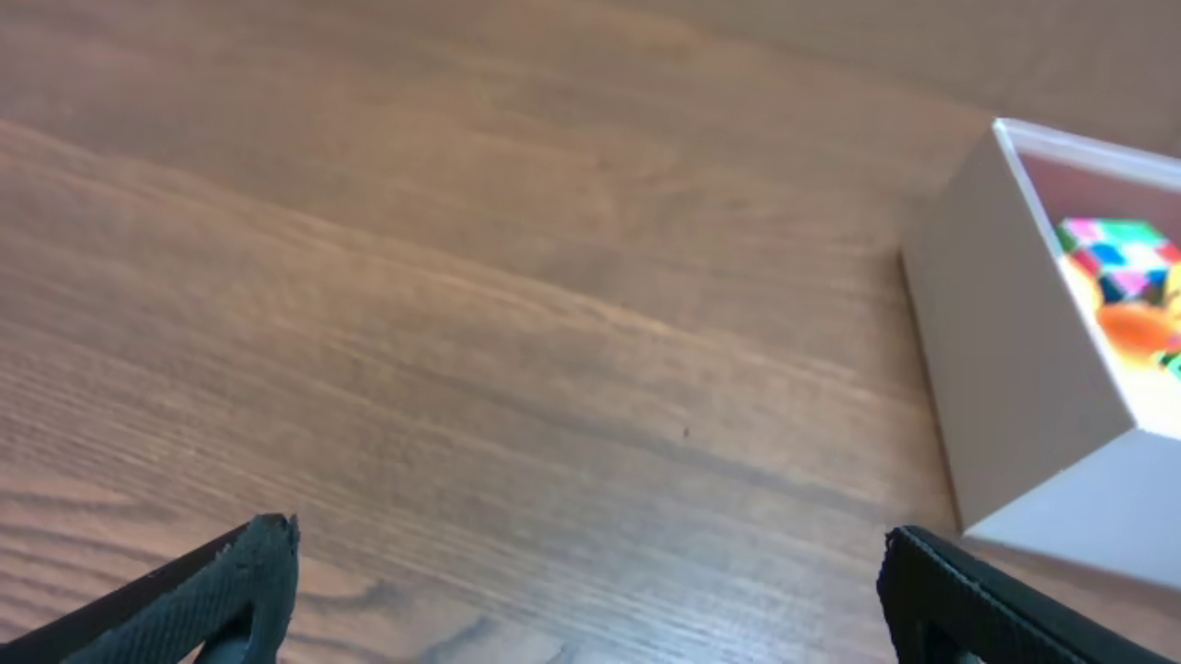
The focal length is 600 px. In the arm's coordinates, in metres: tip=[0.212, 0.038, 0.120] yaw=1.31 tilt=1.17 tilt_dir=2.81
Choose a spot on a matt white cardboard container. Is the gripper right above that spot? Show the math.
Matt white cardboard container: pixel (1060, 436)
Where the gripper would land: below the picture
Error right in the picture ~ 0.183 m
Error up in the picture ~ 0.076 m
Picture right, in the arm's axes = (cos(yaw), sin(yaw)) = (cos(1.31), sin(1.31)) = (0.258, 0.966)
Picture up, in the arm's axes = (-sin(yaw), cos(yaw)) = (-0.966, 0.258)
Move = error right * picture right + error up * picture up = 0.183 * (0.258, 0.966) + 0.076 * (-0.966, 0.258) = (-0.026, 0.196) m
New position = tip + move = (0.212, 0.038) + (-0.026, 0.196) = (0.186, 0.234) m
Length of the move = sqrt((-0.026)**2 + 0.196**2) = 0.198 m
Lined up (within 0.02 m)? 0.198 >= 0.02, so no
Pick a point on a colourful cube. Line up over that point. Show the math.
Colourful cube: pixel (1121, 249)
Where the gripper would land: below the picture
Error right in the picture ~ 0.290 m
Error up in the picture ~ 0.200 m
Picture right, in the arm's axes = (cos(yaw), sin(yaw)) = (cos(1.31), sin(1.31)) = (0.258, 0.966)
Picture up, in the arm's axes = (-sin(yaw), cos(yaw)) = (-0.966, 0.258)
Move = error right * picture right + error up * picture up = 0.290 * (0.258, 0.966) + 0.200 * (-0.966, 0.258) = (-0.118, 0.332) m
New position = tip + move = (0.212, 0.038) + (-0.118, 0.332) = (0.094, 0.370) m
Length of the move = sqrt((-0.118)**2 + 0.332**2) = 0.352 m
Already lined up (within 0.02 m)? 0.352 >= 0.02, so no
